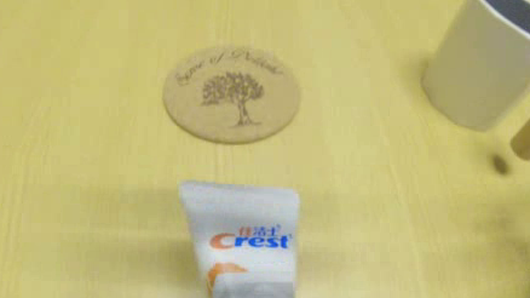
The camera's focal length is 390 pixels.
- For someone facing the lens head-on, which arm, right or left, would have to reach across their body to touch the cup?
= right
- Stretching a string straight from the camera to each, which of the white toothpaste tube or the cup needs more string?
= the cup
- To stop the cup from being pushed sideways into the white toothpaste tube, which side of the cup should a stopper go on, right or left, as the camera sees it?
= left
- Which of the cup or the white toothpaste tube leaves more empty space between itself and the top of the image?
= the white toothpaste tube
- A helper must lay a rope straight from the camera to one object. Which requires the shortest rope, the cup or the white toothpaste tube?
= the white toothpaste tube
